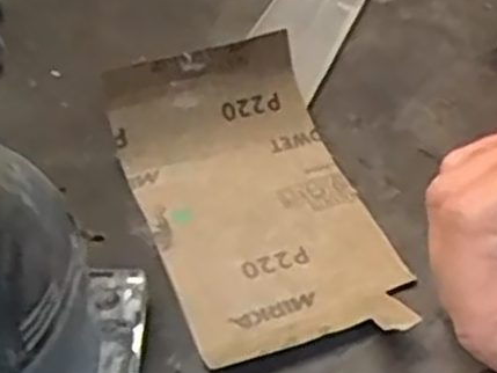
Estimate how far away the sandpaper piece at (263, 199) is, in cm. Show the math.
Opposite edges: (190, 51), (312, 341)
Physical size: about 10.4 cm
Apparent size = sqrt((312 - 190)^2 + (341 - 51)^2) = 315 px
Focal length: about 880 px
Distance from the camera = focal length * physical size / apparent size = 880 * 10.4 / 315 = 29.1 cm
